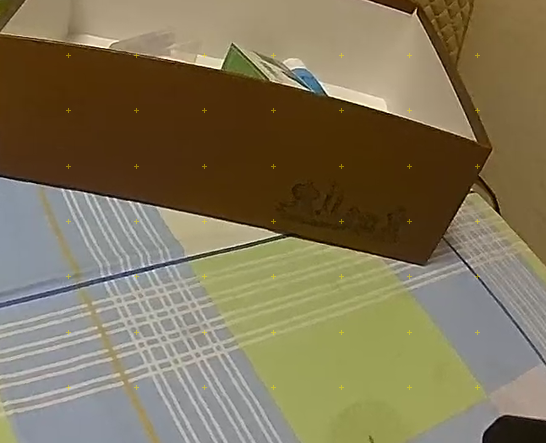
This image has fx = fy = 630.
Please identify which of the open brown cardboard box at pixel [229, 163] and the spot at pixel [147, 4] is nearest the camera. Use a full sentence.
Between the open brown cardboard box at pixel [229, 163] and the spot at pixel [147, 4], the one more in the foreground is the open brown cardboard box at pixel [229, 163].
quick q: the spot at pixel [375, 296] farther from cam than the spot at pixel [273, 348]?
Yes.
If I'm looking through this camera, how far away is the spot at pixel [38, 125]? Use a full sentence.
The z-distance from the camera to the spot at pixel [38, 125] is 40.1 centimetres.
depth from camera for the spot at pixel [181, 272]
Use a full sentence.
The distance from the camera to the spot at pixel [181, 272] is 41.3 centimetres.
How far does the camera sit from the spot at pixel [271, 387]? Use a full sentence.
The camera is separated from the spot at pixel [271, 387] by 36.4 centimetres.
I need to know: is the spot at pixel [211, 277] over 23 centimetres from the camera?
Yes.
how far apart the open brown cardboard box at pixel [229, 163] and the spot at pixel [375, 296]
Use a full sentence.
A string stretched from the open brown cardboard box at pixel [229, 163] to the spot at pixel [375, 296] would measure 13.8 centimetres.
